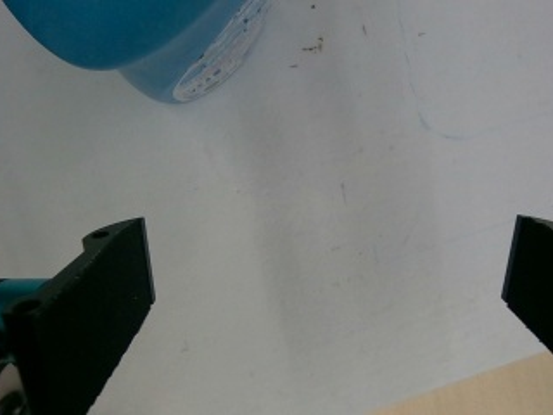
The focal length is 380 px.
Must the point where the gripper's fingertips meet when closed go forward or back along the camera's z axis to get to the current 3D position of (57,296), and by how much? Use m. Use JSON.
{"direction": "back", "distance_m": 0.048}

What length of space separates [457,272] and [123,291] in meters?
0.263

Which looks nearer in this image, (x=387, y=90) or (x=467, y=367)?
(x=387, y=90)

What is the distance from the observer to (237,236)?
0.257m

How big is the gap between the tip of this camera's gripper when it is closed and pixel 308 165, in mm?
145

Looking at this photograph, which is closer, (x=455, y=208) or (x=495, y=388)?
(x=455, y=208)

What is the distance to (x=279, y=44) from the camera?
0.772ft

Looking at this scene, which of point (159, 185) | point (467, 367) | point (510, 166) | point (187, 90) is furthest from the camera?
point (467, 367)

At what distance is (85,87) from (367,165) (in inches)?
7.29

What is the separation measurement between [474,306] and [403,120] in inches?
6.22

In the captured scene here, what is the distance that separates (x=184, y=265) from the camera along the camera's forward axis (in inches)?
10.11

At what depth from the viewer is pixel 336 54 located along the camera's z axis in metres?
0.240

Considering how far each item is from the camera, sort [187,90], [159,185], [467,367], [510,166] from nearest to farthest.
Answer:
[187,90] < [159,185] < [510,166] < [467,367]

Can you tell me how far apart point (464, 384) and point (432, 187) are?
16.9cm

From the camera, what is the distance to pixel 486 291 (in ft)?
0.946

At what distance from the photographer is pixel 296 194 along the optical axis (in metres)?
0.256

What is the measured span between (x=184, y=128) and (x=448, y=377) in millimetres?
279

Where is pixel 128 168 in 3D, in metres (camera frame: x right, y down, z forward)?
(-0.094, -0.025, 0.240)

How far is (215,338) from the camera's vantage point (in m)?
0.270

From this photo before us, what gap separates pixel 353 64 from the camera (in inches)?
9.57

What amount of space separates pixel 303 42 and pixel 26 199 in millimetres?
199

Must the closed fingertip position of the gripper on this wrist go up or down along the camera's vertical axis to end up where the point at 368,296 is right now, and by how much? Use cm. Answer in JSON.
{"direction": "down", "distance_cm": 6.0}

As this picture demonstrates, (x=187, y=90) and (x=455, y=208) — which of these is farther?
(x=455, y=208)

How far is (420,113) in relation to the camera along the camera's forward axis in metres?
0.254

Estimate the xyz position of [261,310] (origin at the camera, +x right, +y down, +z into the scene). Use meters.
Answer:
(-0.010, 0.074, 0.270)

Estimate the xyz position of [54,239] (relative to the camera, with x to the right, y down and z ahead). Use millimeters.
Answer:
(-142, 20, 243)

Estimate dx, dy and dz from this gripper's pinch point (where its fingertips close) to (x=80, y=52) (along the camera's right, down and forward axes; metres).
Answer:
(-0.060, -0.044, -0.019)
